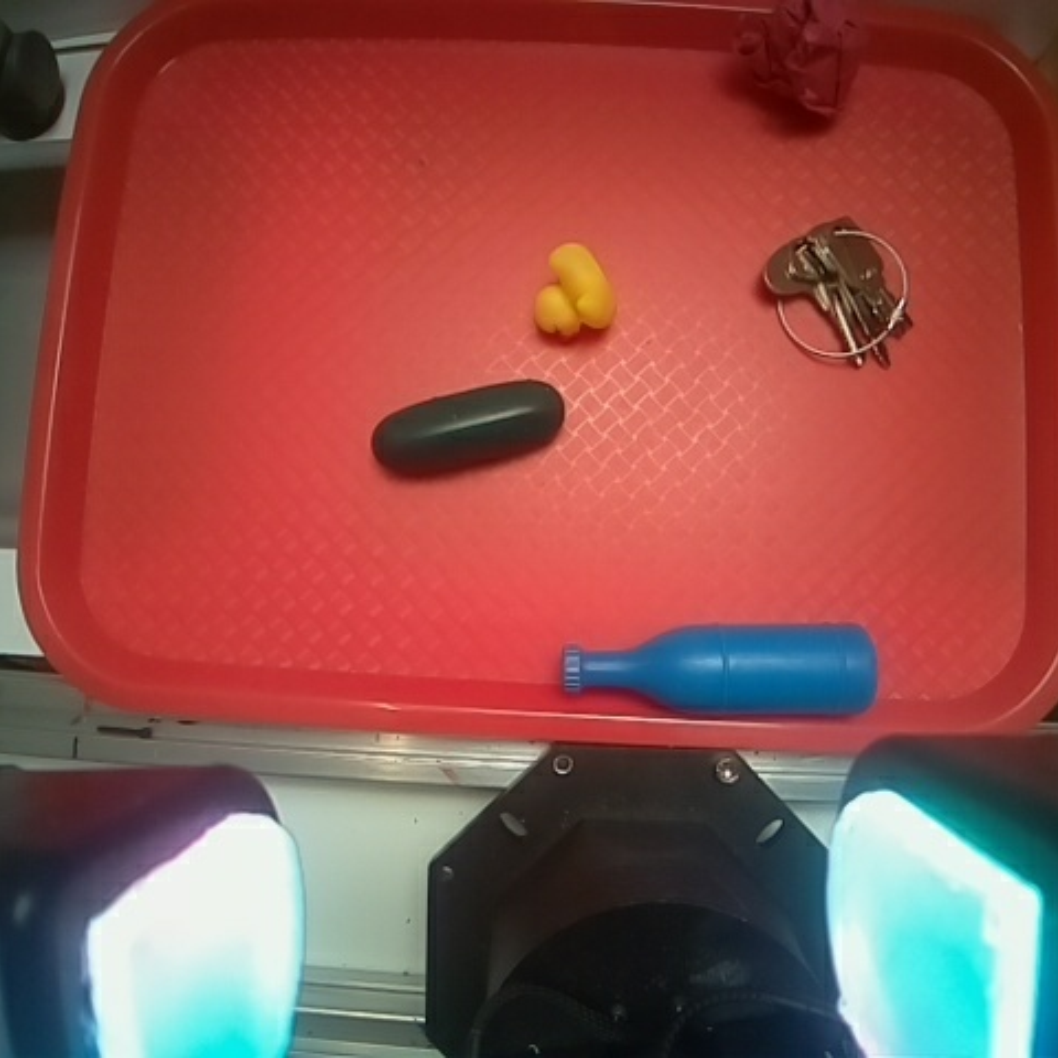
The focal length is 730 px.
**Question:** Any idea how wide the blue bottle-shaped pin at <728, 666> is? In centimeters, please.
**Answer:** 3.4 cm

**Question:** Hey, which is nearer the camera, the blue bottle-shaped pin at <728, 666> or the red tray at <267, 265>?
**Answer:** the blue bottle-shaped pin

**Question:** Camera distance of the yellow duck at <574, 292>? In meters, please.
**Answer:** 0.304 m

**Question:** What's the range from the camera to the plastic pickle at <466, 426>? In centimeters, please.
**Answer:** 29.5 cm

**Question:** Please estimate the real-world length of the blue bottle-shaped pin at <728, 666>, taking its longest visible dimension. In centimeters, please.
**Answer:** 12.0 cm

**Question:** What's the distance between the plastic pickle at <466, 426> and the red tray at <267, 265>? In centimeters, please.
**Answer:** 12.2 cm

